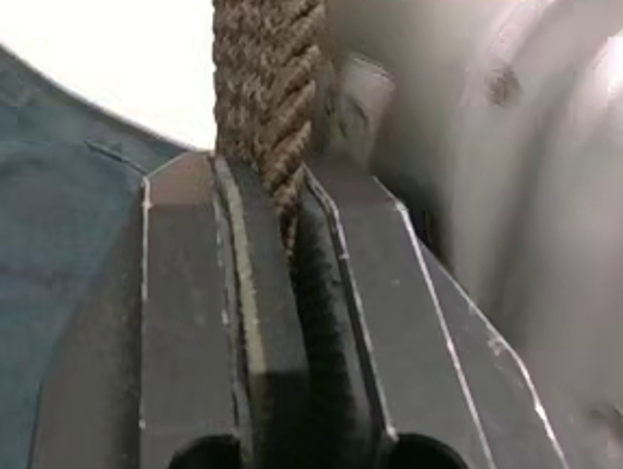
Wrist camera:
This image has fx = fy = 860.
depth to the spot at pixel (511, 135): 101 mm
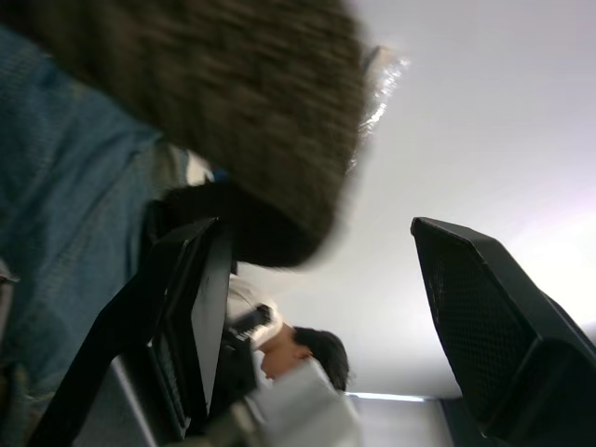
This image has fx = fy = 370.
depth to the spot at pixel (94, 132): 252 mm
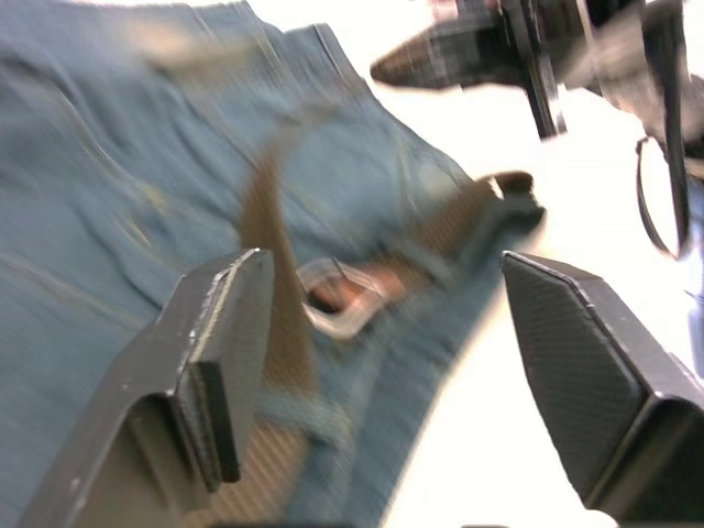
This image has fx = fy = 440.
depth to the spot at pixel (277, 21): 503 mm
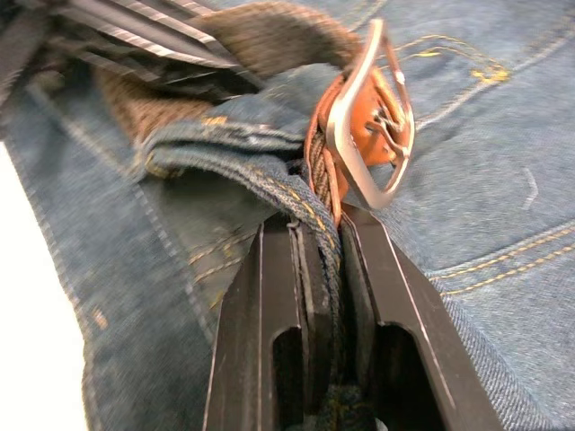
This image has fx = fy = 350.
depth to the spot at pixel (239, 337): 58 mm
